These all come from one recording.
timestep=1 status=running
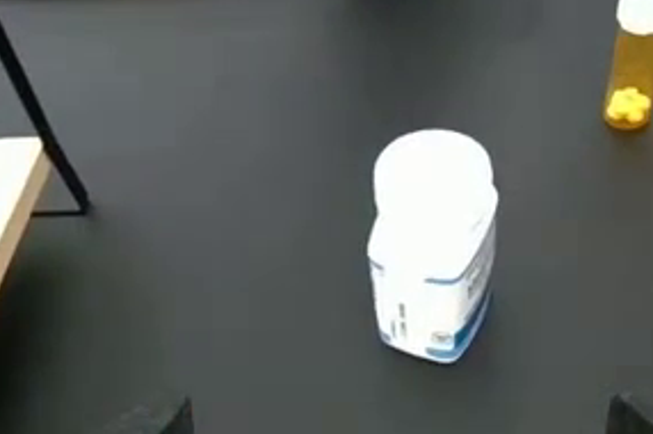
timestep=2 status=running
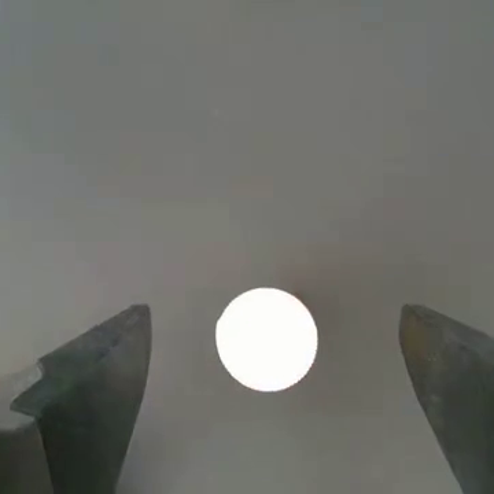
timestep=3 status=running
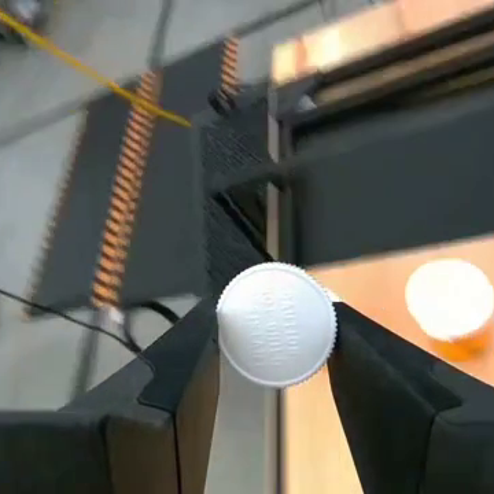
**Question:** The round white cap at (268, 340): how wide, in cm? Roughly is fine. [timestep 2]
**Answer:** Roughly 3 centimetres

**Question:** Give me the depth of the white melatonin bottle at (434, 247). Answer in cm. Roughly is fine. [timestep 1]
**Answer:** Roughly 25 centimetres

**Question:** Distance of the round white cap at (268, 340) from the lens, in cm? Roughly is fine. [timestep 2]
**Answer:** Roughly 12 centimetres

